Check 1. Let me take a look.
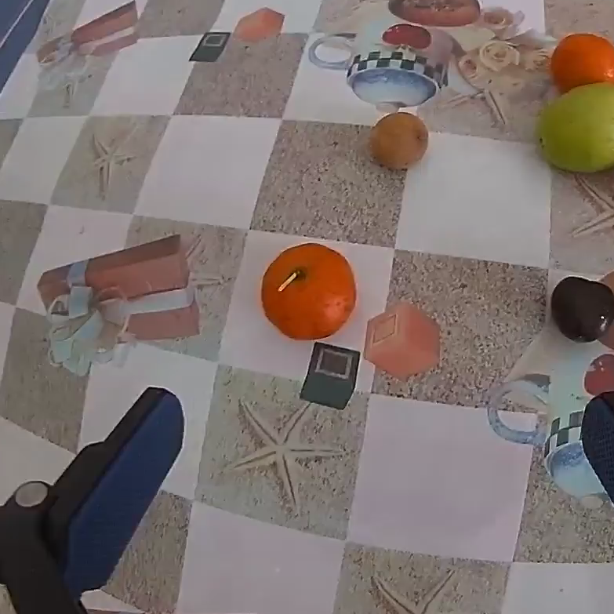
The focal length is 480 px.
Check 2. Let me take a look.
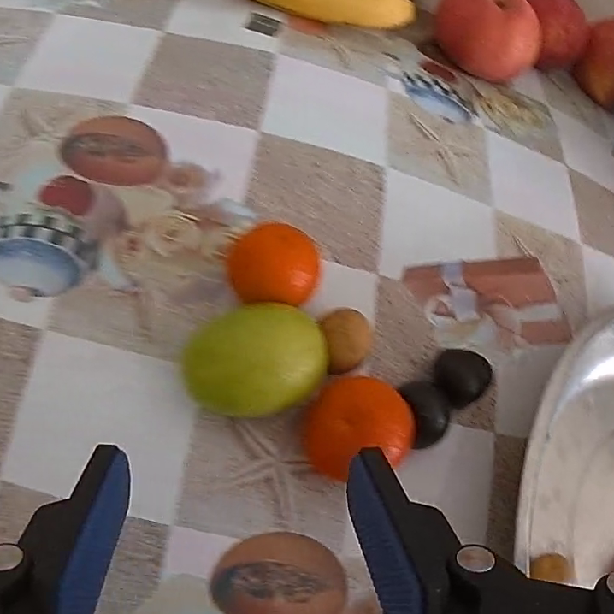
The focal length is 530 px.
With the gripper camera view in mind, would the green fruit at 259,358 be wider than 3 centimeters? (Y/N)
Y.
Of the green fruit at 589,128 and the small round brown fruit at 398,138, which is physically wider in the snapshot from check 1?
The green fruit.
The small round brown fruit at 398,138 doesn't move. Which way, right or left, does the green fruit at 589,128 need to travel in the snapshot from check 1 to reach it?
Left.
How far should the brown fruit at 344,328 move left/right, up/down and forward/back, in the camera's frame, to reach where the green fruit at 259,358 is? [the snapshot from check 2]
Left 3.3 centimeters; down 0.9 centimeters; back 2.3 centimeters.
